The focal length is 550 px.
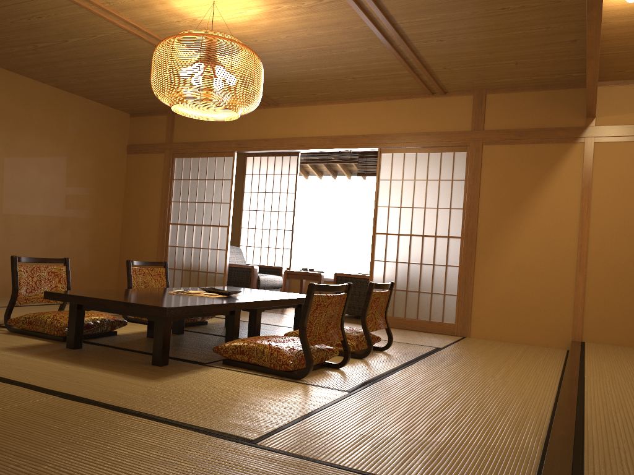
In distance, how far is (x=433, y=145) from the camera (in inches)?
226

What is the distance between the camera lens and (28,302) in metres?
4.08

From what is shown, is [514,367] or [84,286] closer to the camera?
[514,367]

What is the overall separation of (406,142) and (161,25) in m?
2.70

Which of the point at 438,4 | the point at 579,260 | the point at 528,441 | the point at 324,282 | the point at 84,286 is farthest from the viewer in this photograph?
the point at 324,282

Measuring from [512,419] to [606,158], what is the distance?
11.3 ft

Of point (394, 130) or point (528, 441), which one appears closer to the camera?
point (528, 441)

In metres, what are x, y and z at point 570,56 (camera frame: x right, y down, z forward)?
(2.10, -1.59, 4.54)

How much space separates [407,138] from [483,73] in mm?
1060

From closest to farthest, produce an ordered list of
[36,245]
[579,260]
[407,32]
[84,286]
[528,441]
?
1. [528,441]
2. [407,32]
3. [579,260]
4. [36,245]
5. [84,286]

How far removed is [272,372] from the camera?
314cm

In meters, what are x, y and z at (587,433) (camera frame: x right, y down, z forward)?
(1.03, 0.71, 2.09)

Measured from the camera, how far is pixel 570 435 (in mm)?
2051

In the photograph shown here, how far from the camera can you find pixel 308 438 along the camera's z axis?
2.07 meters

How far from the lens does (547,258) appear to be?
17.1 feet

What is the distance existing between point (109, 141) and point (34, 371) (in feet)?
16.9

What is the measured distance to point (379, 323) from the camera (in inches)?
159

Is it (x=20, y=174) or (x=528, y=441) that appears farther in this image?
(x=20, y=174)

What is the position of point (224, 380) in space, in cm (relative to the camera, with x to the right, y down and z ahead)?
(-49, 70, 292)

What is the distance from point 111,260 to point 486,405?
6.00 meters

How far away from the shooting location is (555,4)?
368 centimetres

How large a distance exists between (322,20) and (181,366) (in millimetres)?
2755

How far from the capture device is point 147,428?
2066 millimetres
